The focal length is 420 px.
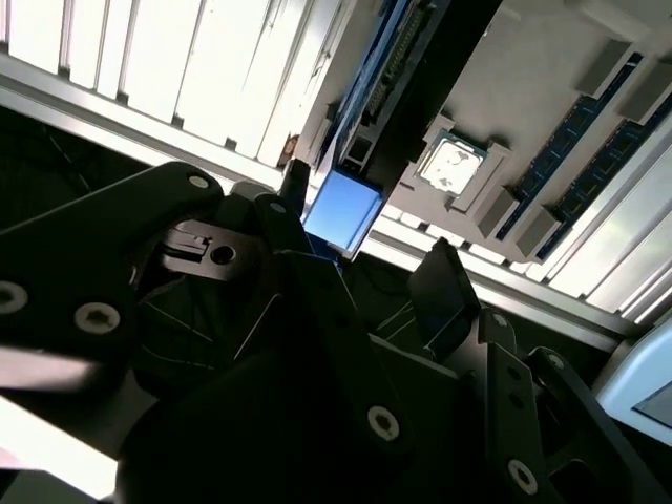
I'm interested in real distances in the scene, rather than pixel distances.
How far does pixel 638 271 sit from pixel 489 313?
0.997ft

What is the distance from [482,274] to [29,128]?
4.255 feet

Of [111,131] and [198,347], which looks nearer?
[111,131]

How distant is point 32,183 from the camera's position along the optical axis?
3.981ft

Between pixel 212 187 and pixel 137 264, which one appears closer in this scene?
pixel 137 264

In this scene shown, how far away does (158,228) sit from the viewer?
85mm

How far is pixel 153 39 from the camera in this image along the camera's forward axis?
26.7 cm

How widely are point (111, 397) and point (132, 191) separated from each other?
0.145 ft

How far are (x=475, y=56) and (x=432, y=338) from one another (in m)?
0.207

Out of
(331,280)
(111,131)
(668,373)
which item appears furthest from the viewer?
(668,373)

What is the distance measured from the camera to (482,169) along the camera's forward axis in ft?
0.940

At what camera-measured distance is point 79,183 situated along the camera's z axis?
1211mm

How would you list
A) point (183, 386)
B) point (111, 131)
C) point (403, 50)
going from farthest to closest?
1. point (111, 131)
2. point (403, 50)
3. point (183, 386)

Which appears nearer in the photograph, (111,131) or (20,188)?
(111,131)

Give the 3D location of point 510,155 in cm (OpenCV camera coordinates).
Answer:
(11.9, -6.4, 28.0)

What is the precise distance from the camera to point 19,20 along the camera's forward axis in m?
0.263

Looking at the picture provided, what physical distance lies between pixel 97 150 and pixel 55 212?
1285 mm

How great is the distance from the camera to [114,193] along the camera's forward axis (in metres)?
0.085

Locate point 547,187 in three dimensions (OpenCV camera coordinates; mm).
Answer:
(155, -46, 300)

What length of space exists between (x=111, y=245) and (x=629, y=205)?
1.175ft

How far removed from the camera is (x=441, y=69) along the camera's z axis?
0.128 m

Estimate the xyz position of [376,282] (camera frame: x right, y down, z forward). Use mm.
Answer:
(137, 108, 1368)

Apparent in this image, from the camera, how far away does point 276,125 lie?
0.293 meters
